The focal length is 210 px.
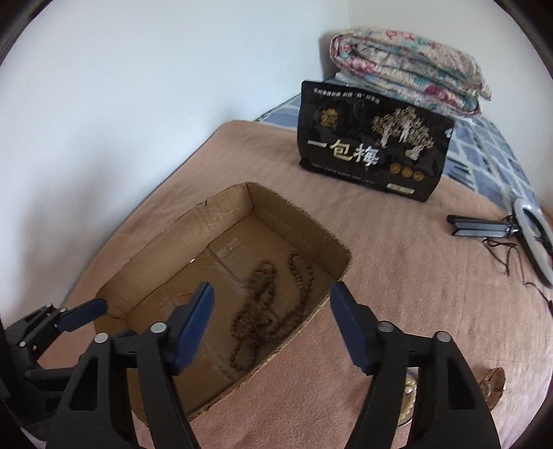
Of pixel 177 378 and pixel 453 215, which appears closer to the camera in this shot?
pixel 177 378

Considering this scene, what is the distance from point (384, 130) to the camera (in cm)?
24.7

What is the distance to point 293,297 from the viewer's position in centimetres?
22.0

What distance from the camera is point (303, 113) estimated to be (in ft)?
0.928

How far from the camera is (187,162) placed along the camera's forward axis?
405mm

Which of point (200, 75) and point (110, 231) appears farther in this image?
point (200, 75)

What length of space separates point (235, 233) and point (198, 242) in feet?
0.168

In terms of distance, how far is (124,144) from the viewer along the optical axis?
0.288 m

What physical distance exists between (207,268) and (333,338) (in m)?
0.170

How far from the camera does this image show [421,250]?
0.784ft

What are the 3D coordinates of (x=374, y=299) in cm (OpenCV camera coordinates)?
(11.6, 8.0, 21.3)

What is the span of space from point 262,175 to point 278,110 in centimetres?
34.8

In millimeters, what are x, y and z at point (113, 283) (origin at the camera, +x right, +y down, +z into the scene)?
(-187, 63, 192)

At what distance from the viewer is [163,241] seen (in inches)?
8.88

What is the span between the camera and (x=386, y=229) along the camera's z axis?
26.6cm

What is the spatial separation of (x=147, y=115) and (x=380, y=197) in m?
0.431

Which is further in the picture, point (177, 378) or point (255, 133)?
point (255, 133)

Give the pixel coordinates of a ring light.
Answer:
[532, 235]
